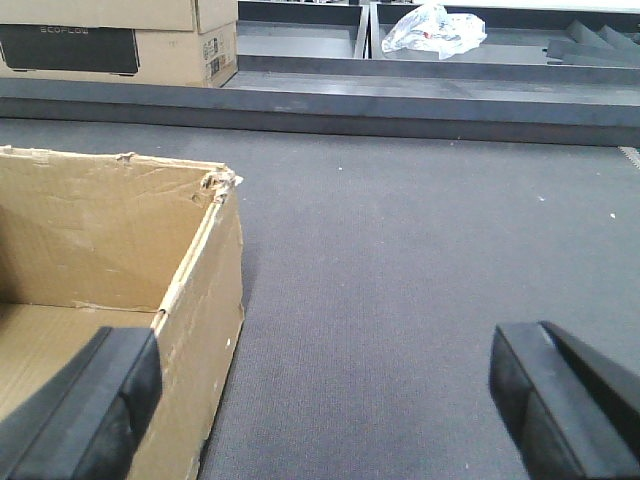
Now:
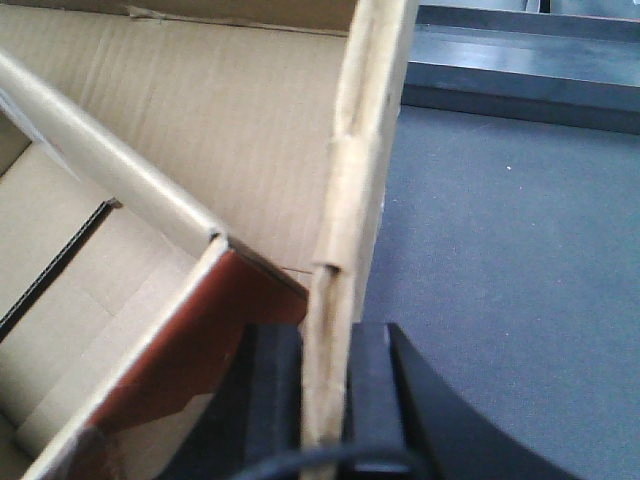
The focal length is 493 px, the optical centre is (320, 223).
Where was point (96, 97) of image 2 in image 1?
out of view
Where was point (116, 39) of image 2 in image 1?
out of view
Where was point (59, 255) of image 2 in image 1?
out of view
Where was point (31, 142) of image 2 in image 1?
out of view
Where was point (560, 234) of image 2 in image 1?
[381, 210]
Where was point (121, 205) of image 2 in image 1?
out of view
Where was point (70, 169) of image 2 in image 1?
out of view
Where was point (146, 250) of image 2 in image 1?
out of view
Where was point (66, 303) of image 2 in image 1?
out of view
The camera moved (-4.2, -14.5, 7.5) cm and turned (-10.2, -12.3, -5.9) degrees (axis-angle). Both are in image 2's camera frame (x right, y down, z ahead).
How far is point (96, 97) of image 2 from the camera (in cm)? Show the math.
Match in image 1: out of view, so can't triangulate
Depth by eye ≈ 32.9 cm
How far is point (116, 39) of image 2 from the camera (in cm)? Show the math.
Match in image 1: out of view, so can't triangulate
Depth by eye ≈ 34.0 cm
